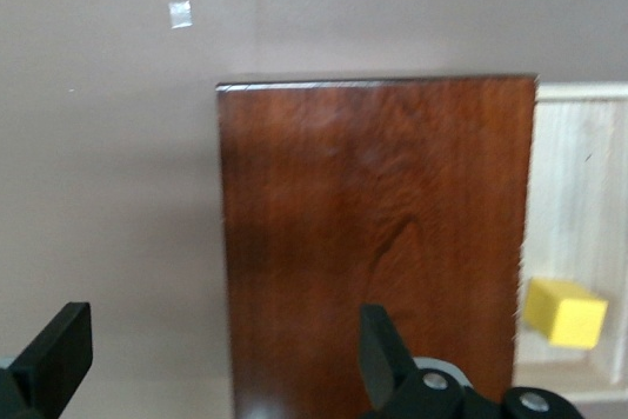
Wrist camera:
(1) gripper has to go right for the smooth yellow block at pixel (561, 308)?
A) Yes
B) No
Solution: A) Yes
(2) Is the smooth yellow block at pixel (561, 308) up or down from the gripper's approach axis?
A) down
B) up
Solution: A) down
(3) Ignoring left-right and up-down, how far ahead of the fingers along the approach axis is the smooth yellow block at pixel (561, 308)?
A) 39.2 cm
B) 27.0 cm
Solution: B) 27.0 cm
